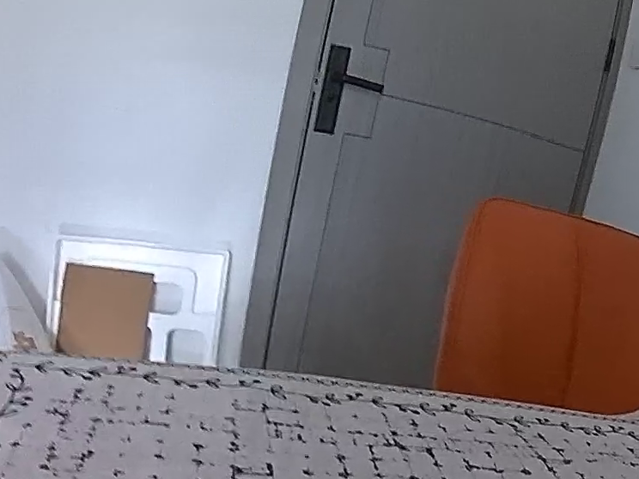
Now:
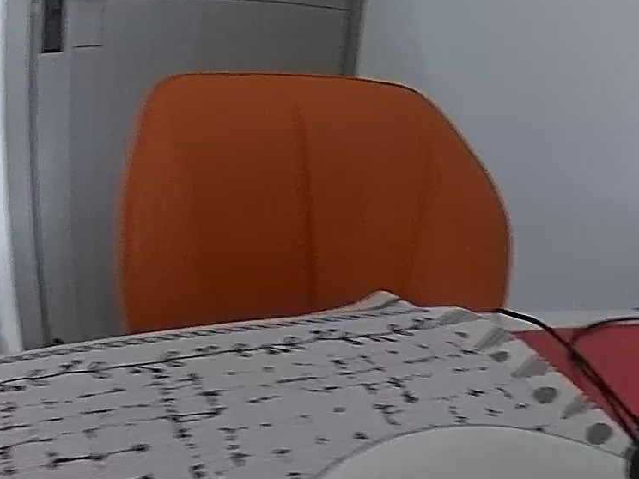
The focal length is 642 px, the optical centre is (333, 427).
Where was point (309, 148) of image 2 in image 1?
[582, 282]
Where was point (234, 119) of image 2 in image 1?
[536, 246]
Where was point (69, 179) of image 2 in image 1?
[317, 252]
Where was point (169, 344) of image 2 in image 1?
[515, 411]
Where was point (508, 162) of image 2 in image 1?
out of view
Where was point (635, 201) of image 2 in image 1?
out of view
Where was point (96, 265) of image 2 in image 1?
[323, 336]
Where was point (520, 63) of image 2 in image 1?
out of view
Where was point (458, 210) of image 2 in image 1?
out of view
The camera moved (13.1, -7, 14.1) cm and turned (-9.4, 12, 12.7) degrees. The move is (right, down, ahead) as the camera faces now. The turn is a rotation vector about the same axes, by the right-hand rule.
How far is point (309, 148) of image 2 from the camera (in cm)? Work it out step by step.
In image 1: (582, 282)
Lens distortion: too large to triangulate
Estimated depth ≈ 66.7 cm
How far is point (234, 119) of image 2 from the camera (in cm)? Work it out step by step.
In image 1: (536, 246)
Lens distortion: too large to triangulate
Estimated depth ≈ 59.9 cm
